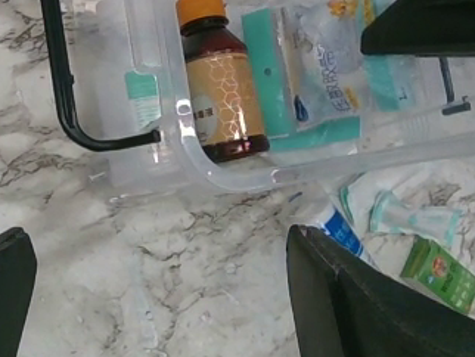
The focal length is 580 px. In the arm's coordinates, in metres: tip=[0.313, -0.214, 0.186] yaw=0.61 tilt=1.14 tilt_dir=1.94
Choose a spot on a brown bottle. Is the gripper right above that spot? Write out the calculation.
Brown bottle: at (229, 121)
Going straight down, the gripper lands at: (19, 263)
Gap right in the image ~ 0.100 m
Gap up in the image ~ 0.077 m
Image right, in the arm's axes = (cos(yaw), sin(yaw)) = (cos(0.61), sin(0.61)) = (0.820, 0.573)
Image up, in the arm's axes = (-sin(yaw), cos(yaw)) = (-0.573, 0.820)
Move = gap right * image right + gap up * image up = 0.100 * (0.820, 0.573) + 0.077 * (-0.573, 0.820) = (0.038, 0.120) m
New position = tip + move = (0.313, -0.214) + (0.038, 0.120) = (0.351, -0.094) m
Distance to move = sqrt(0.038**2 + 0.120**2) = 0.126 m
Lined up (within 0.02 m)? 0.126 >= 0.02, so no
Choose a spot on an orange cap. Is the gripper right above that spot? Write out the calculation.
Orange cap: at (205, 3)
Going straight down, the gripper lands at: (19, 263)
Gap right in the image ~ 0.089 m
Gap up in the image ~ 0.148 m
Image right, in the arm's axes = (cos(yaw), sin(yaw)) = (cos(0.61), sin(0.61)) = (0.820, 0.573)
Image up, in the arm's axes = (-sin(yaw), cos(yaw)) = (-0.573, 0.820)
Move = gap right * image right + gap up * image up = 0.089 * (0.820, 0.573) + 0.148 * (-0.573, 0.820) = (-0.012, 0.172) m
New position = tip + move = (0.313, -0.214) + (-0.012, 0.172) = (0.301, -0.042) m
Distance to move = sqrt((-0.012)**2 + 0.172**2) = 0.172 m
Lined up (within 0.02 m)? 0.172 >= 0.02, so no
